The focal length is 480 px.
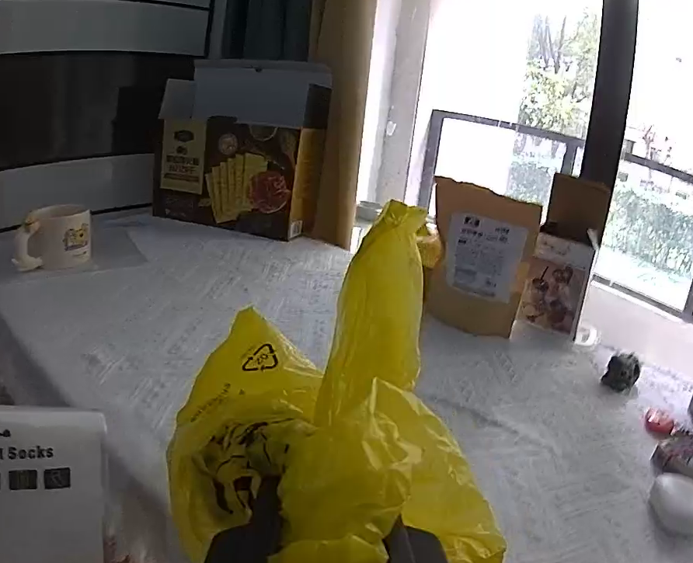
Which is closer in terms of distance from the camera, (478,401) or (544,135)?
(478,401)

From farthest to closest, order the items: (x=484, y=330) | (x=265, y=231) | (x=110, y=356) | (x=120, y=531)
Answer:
(x=265, y=231) > (x=484, y=330) > (x=110, y=356) > (x=120, y=531)

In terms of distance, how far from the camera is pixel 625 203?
6.556ft

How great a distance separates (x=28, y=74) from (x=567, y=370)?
105.6 centimetres

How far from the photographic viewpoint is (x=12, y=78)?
2.322 ft

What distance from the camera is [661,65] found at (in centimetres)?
175.3

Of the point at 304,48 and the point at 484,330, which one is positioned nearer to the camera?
the point at 484,330

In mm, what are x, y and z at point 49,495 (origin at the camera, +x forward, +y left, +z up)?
(181, 145, -99)

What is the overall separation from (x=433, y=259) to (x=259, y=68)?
56.3 centimetres

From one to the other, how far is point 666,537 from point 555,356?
31.2cm

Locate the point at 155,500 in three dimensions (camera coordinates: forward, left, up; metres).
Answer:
(0.266, 0.124, -0.138)

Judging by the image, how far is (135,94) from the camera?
95.5 cm

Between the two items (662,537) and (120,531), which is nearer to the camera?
(662,537)

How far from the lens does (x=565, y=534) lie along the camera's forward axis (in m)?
0.267

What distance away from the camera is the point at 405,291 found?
16.1 centimetres

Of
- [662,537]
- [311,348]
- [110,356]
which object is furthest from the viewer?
[311,348]

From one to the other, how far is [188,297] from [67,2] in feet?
2.420

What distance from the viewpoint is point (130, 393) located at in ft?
1.213

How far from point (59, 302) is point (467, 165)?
2.313m

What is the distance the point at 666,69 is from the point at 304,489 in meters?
2.514

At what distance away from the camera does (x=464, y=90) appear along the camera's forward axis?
2408mm

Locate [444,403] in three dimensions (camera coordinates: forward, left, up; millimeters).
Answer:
(418, -90, -109)

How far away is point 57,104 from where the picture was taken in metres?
0.812
